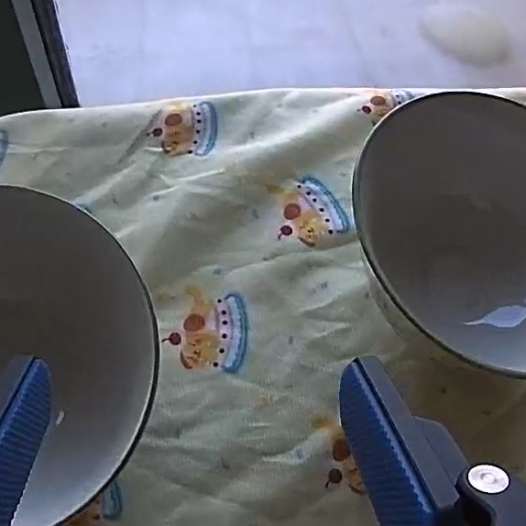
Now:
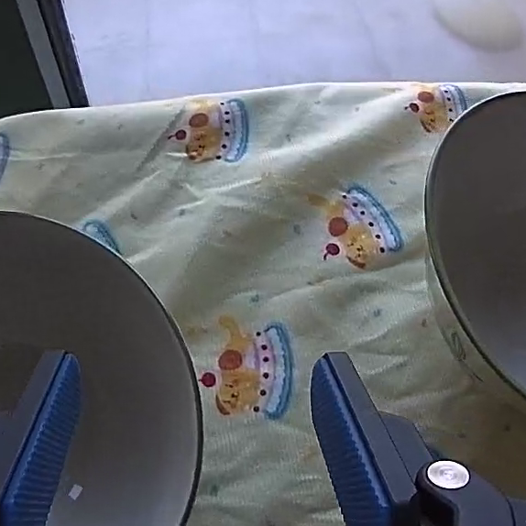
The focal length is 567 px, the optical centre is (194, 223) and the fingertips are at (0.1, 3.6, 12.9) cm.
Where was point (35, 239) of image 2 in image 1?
[35, 214]
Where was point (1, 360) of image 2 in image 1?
out of view
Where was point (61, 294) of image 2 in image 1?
[51, 255]
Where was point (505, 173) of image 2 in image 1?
[434, 163]
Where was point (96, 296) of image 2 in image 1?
[83, 266]
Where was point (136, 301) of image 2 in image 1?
[116, 271]
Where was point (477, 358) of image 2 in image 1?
[407, 323]
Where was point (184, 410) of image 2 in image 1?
[145, 368]
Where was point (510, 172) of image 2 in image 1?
[439, 163]
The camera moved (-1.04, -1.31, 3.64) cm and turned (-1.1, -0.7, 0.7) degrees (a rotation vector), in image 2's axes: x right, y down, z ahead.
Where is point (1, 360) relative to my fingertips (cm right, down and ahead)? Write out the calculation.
Match in image 1: out of view, so can't triangulate
Estimated depth ~ 17.3 cm
Right of the camera ~ -6.3 cm
Down from the camera ~ 4.5 cm
From the fingertips = (right, down, depth) - fingertips = (-6.3, 4.5, 17.3) - (0.1, 3.6, 12.9) = (-6.4, 0.9, 4.4) cm
Between the fingers? no
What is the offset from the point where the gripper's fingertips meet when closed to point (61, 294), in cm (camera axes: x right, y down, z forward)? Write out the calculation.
Match in image 1: (51, 255)
Lens distortion: small
With the camera's turn undone = (51, 255) rotated by (1.1, 0.7, -0.7) degrees = (59, 246)
Shift in y = 246 - 294 = -48 px
Pixels from centre = 246 - 223 = 23 px
Depth = (focal length * move down - pixels from centre * move ahead) / shift = (567 * (-1.31) - 23 * 3.64) / (-48) = (-742.77 - 83.72) / (-48) = -826.49 / (-48) = 17.2 cm
Right of the camera = (x - centre x) * depth / focal length = (61 - 194) * 17.2 / 567 = -4.0 cm
Down from the camera = (y - centre y) * depth / focal length = (294 - 223) * 17.2 / 567 = 2.2 cm
From the fingertips = (right, down, depth) - fingertips = (-4.0, 2.2, 17.2) - (0.1, 3.6, 12.9) = (-4.1, -1.4, 4.3) cm
Between the fingers? no
